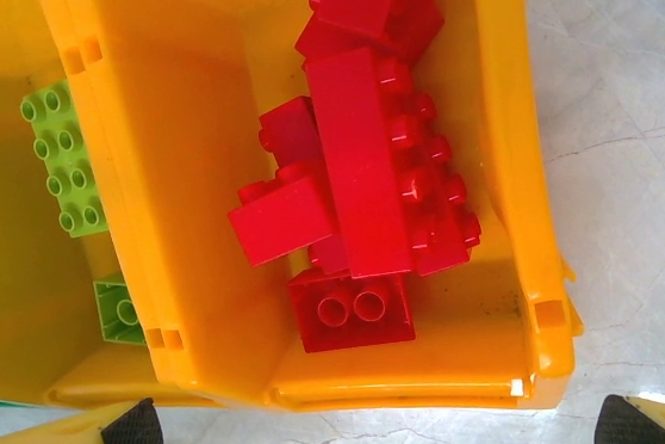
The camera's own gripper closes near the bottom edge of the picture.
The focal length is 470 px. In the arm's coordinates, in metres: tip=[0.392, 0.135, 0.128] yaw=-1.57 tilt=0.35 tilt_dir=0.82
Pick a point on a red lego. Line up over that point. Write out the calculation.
Red lego: at (345, 312)
Spot straight below the gripper: (444, 274)
Error right in the image ~ -0.038 m
Error up in the image ~ -0.013 m
Image right, in the arm's axes = (cos(yaw), sin(yaw)) = (cos(-1.57), sin(-1.57)) = (0.001, -1.000)
Image up, in the arm's axes = (-sin(yaw), cos(yaw)) = (1.000, 0.001)
Move = error right * image right + error up * image up = -0.038 * (0.001, -1.000) + (-0.013) * (1.000, 0.001) = (-0.013, 0.038) m
New position = tip + move = (0.392, 0.135) + (-0.013, 0.038) = (0.379, 0.173) m
Length of the move = sqrt((-0.013)**2 + 0.038**2) = 0.040 m
Already lined up (within 0.02 m)? 0.040 >= 0.02, so no
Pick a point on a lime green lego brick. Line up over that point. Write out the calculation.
Lime green lego brick: at (48, 109)
Spot straight below the gripper: (444, 274)
Error right in the image ~ -0.158 m
Error up in the image ~ 0.070 m
Image right, in the arm's axes = (cos(yaw), sin(yaw)) = (cos(-1.57), sin(-1.57)) = (0.001, -1.000)
Image up, in the arm's axes = (-sin(yaw), cos(yaw)) = (1.000, 0.001)
Move = error right * image right + error up * image up = -0.158 * (0.001, -1.000) + 0.070 * (1.000, 0.001) = (0.070, 0.158) m
New position = tip + move = (0.392, 0.135) + (0.070, 0.158) = (0.462, 0.293) m
Length of the move = sqrt(0.070**2 + 0.158**2) = 0.173 m
Already lined up (within 0.02 m)? 0.173 >= 0.02, so no
